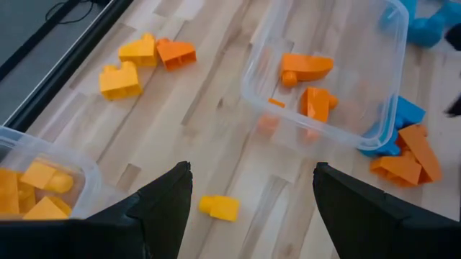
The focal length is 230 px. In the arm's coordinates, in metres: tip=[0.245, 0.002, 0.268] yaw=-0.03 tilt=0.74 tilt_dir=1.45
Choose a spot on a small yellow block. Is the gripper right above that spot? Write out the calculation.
Small yellow block: pixel (218, 207)
Where the gripper would land: (225, 210)
Offset right in the image ≈ -0.011 m
Offset up in the image ≈ 0.004 m
Image right, in the arm's axes = (cos(yaw), sin(yaw)) = (cos(-0.03), sin(-0.03)) = (1.000, -0.030)
Image up, in the arm's axes = (-sin(yaw), cos(yaw)) = (0.030, 1.000)
Move = offset right × image right + offset up × image up = -0.011 × (1.000, -0.030) + 0.004 × (0.030, 1.000) = (-0.011, 0.004) m
Goal = tip + move = (0.245, 0.002) + (-0.011, 0.004) = (0.234, 0.006) m
Distance to move = √((-0.011)² + 0.004²) = 0.012 m
Lined up (within 0.02 m)? 0.012 < 0.02, so yes
